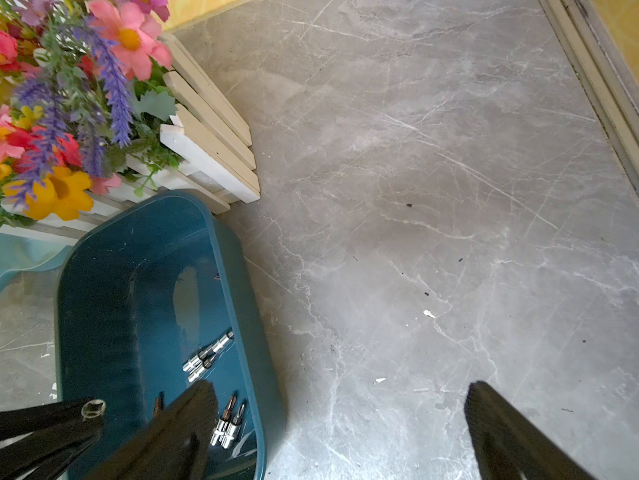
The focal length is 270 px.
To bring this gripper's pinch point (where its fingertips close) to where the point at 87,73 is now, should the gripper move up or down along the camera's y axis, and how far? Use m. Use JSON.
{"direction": "up", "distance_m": 0.127}

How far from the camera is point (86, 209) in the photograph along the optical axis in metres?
0.178

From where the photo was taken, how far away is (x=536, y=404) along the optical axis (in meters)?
0.196

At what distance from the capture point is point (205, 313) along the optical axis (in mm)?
287

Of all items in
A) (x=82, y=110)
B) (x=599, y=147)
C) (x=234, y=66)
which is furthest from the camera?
(x=234, y=66)

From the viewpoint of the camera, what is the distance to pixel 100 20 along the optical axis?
0.430 feet

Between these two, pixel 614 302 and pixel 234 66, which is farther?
pixel 234 66

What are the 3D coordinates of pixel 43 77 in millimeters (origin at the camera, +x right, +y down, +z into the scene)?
(-127, -70, 133)

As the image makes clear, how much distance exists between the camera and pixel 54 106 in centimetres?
13.0

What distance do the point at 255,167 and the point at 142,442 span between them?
272 millimetres

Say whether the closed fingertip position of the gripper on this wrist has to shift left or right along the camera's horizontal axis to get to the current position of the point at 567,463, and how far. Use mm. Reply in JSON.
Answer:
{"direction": "right", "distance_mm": 49}

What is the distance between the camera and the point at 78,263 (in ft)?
0.895

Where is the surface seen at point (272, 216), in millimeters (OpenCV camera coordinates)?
(-49, -24, 295)

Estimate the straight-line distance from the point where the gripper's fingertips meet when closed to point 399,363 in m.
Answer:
0.156

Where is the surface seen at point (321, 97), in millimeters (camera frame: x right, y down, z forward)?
(4, -154, 313)

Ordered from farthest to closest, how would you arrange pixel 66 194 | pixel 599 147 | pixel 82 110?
pixel 599 147 > pixel 66 194 > pixel 82 110

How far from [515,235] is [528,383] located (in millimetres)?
112

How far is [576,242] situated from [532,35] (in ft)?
0.662

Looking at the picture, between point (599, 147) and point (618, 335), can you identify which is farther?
point (599, 147)

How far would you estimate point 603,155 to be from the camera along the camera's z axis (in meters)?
0.220

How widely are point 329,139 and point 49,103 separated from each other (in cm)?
22.0

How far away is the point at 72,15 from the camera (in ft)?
0.446

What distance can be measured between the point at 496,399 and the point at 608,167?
0.261m

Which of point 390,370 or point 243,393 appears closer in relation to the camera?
point 390,370

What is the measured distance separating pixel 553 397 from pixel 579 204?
0.490 ft

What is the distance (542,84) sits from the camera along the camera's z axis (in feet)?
0.812

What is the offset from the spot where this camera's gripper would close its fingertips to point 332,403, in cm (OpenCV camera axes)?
(0.5, 8.3, 14.2)
